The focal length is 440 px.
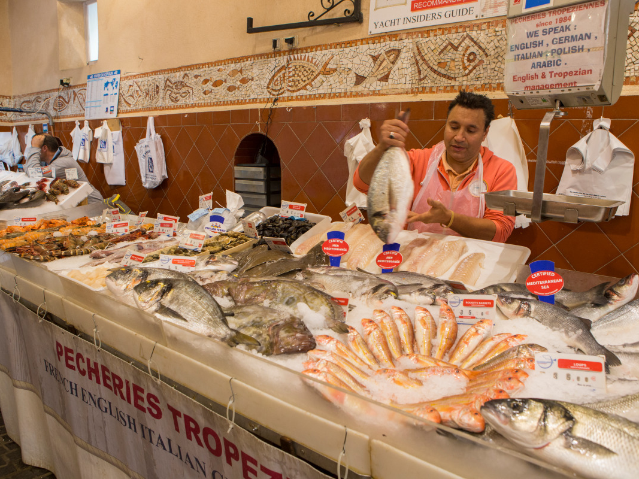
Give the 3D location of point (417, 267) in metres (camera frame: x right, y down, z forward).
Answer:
(0.58, 0.17, 2.57)

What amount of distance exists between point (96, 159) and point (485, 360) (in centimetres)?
819

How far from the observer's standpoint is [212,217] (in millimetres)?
3982

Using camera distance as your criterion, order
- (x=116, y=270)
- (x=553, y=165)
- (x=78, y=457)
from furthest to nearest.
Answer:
(x=553, y=165) → (x=78, y=457) → (x=116, y=270)

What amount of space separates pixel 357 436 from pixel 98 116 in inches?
324

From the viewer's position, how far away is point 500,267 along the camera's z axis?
8.19ft

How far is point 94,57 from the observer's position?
875 centimetres

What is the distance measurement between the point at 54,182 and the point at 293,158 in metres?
3.35

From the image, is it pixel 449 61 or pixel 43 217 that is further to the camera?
pixel 43 217

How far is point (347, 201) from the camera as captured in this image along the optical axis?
460cm

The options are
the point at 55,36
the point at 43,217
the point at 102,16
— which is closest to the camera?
the point at 43,217

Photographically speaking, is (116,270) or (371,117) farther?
(371,117)

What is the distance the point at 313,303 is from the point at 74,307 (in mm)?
1268

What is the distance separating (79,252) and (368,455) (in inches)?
121

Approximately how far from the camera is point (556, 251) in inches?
143

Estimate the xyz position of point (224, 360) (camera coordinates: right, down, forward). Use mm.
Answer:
(-330, 420, 1517)

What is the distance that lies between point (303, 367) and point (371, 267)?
1.41 m

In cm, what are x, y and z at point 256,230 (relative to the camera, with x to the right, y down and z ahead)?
(-52, -8, 361)

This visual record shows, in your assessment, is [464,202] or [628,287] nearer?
[628,287]

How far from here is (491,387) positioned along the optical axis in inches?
47.5

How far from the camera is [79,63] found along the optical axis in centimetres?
840

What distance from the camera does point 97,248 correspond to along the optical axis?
3.63m

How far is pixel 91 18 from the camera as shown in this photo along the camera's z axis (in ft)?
28.9
